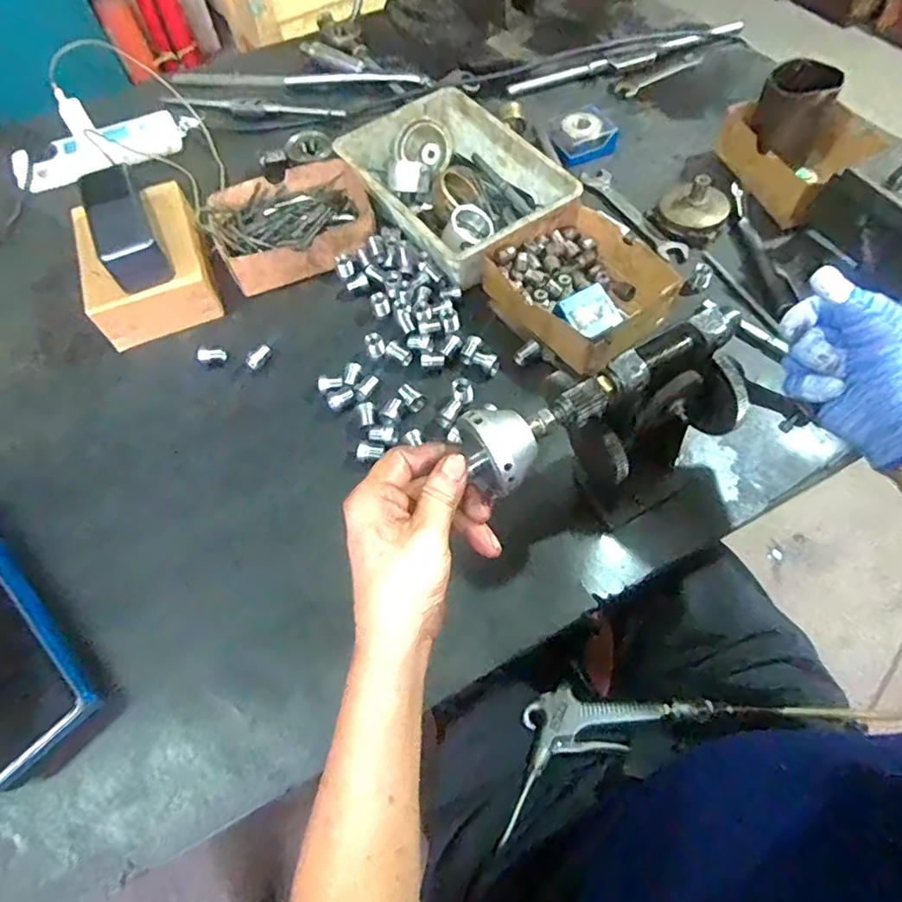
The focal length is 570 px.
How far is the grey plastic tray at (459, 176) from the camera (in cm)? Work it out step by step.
Edge pixels: (350, 132), (478, 283)
Physical size ≈ 22.7 cm
Size in pixels = √((478 − 350)² + (283 − 132)²) = 198 px
Distance = focal length × physical size / size in pixels = 570 × 22.7 / 198 = 65.3 cm
